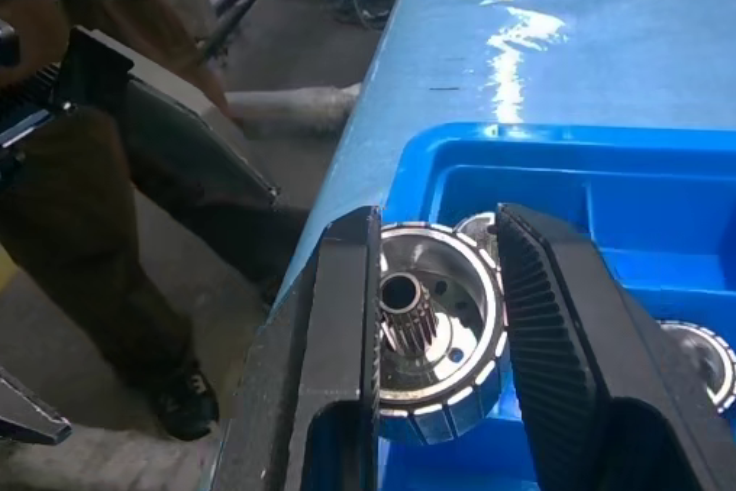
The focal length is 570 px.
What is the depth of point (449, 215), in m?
0.230
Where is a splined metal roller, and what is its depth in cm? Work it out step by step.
Pixel: (433, 351)
Opposite edges: (443, 226), (443, 441)
Apparent span = 441 - 226 = 215 px
True span ~ 4.2 cm
Depth = focal length * true span / apparent span = 570 * 4.2 / 215 = 11.1 cm
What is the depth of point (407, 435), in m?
0.108
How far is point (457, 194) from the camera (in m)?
0.230
